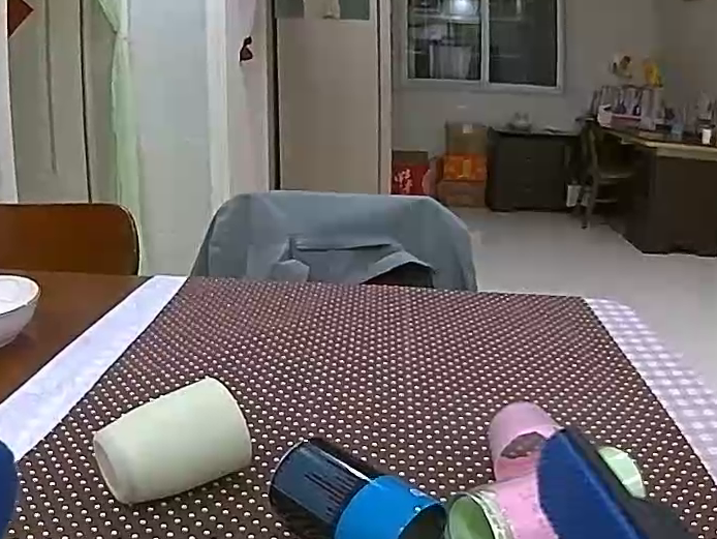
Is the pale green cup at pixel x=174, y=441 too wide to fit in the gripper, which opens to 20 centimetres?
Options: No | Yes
No
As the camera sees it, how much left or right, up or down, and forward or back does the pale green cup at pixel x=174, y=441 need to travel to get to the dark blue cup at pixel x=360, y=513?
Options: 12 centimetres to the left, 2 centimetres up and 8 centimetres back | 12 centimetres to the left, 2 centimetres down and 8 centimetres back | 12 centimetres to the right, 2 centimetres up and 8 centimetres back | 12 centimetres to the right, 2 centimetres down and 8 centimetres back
12 centimetres to the right, 2 centimetres down and 8 centimetres back
